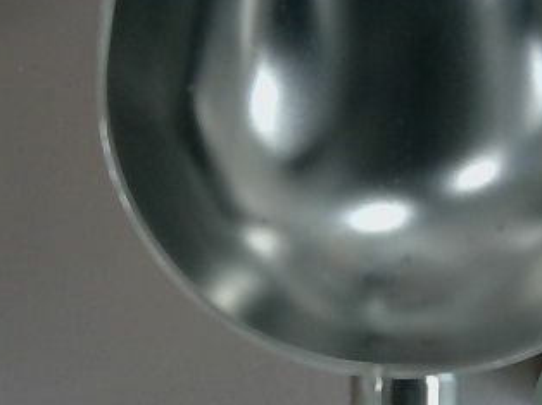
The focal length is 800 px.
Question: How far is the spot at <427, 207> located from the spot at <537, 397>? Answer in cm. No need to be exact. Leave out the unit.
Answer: 30

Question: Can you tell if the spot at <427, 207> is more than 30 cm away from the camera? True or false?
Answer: false

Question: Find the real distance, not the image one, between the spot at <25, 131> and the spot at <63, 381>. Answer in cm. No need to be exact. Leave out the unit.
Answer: 13

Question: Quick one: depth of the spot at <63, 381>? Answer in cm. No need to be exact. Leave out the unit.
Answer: 39

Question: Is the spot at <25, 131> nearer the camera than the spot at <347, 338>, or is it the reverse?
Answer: spot at <347, 338>

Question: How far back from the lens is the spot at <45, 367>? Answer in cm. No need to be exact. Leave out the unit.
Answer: 38

